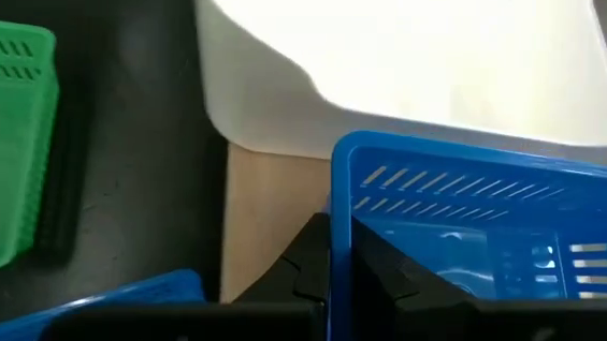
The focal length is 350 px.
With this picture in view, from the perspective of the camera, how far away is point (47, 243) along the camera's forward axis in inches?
9.52

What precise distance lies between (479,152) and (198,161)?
0.231 metres

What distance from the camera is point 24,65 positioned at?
251mm

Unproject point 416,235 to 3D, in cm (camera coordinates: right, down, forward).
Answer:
(5.2, 3.0, 16.1)

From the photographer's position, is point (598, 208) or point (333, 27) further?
point (333, 27)

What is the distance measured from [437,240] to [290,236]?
0.070 metres

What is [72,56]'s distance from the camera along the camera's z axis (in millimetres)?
288

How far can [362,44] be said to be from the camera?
215 millimetres

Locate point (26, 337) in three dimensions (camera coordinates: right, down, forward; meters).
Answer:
(-0.148, 0.089, 0.185)

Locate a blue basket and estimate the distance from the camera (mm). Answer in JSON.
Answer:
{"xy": [480, 228], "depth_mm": 172}

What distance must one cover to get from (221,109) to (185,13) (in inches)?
9.27

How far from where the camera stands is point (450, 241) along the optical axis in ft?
0.541

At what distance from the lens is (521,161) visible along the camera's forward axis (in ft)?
0.380

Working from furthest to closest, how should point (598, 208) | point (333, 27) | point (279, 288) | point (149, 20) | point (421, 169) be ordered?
point (149, 20) > point (333, 27) > point (598, 208) > point (421, 169) > point (279, 288)

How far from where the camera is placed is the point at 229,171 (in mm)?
149

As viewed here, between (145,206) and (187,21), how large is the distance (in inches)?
7.03

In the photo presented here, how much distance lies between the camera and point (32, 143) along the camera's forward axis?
8.43 inches

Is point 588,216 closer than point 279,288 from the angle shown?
No
